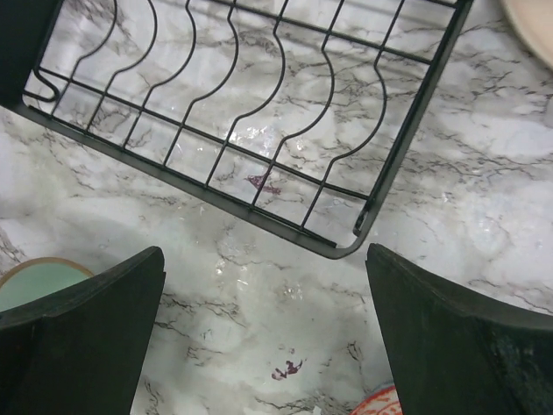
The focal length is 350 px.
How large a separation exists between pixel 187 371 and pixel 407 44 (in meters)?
0.284

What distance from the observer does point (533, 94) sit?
0.697 ft

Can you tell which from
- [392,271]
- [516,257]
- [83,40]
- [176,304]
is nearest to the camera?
[392,271]

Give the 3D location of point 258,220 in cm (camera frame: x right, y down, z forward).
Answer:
(-1.3, 1.0, 25.1)

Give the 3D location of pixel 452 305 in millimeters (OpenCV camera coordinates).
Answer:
(42, 23, 80)

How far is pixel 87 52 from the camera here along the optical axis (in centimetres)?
29.0

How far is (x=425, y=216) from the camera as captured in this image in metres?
0.225

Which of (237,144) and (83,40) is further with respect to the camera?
(83,40)

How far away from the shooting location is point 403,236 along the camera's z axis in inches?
8.97

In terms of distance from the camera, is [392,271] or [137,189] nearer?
[392,271]

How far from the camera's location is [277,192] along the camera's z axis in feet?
0.814

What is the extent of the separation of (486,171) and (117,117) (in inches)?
10.90

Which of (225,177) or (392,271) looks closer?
(392,271)

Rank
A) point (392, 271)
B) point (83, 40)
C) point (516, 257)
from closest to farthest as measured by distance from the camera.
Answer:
point (392, 271) → point (516, 257) → point (83, 40)

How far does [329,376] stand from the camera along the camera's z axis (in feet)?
0.775

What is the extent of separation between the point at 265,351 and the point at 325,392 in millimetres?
50

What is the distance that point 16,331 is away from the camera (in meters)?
0.067

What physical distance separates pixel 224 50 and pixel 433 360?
0.249 metres

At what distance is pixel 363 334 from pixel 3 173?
1.096 ft

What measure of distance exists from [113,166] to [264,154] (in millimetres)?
128

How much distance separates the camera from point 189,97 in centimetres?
26.6

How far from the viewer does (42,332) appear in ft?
0.239

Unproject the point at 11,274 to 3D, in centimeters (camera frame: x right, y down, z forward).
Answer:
(-17.5, 4.4, 22.5)
